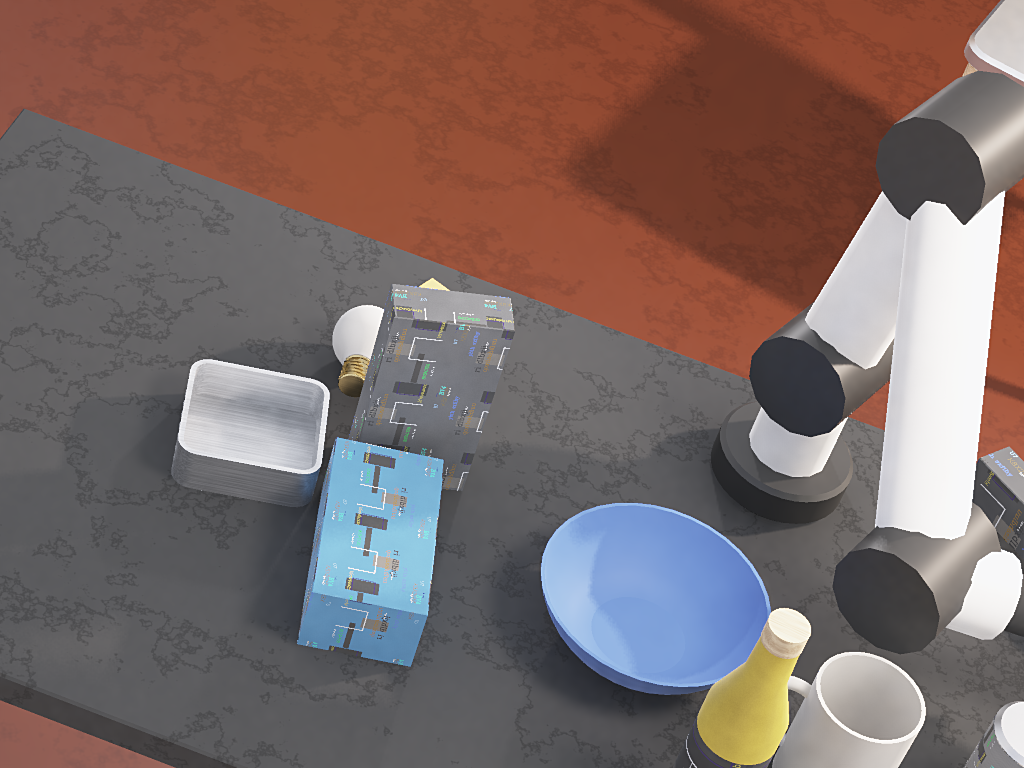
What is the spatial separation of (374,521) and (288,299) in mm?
318

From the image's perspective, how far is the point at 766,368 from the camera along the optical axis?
1920 mm

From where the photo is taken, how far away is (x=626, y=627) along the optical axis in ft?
6.106

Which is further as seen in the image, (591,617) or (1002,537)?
(1002,537)

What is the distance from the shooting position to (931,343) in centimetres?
174.8

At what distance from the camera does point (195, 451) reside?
1.837m

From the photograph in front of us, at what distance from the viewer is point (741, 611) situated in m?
1.863

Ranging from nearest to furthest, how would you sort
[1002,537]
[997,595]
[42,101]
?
[997,595]
[1002,537]
[42,101]

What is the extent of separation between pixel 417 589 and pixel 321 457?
163 millimetres

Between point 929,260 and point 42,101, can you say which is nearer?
point 929,260

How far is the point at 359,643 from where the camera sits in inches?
69.65

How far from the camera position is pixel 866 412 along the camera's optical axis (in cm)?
332.1

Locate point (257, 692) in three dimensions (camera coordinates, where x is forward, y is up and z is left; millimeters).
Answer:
(1733, -226, 187)

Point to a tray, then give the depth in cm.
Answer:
(251, 433), 191.5 cm

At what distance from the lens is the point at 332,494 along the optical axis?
71.13 inches

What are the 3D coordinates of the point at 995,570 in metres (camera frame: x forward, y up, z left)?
(1.775, -0.140, -0.363)

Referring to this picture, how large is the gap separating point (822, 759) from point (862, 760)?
0.102ft

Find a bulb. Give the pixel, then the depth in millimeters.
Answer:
[355,345], 1958 millimeters

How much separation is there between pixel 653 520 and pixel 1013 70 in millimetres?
1505
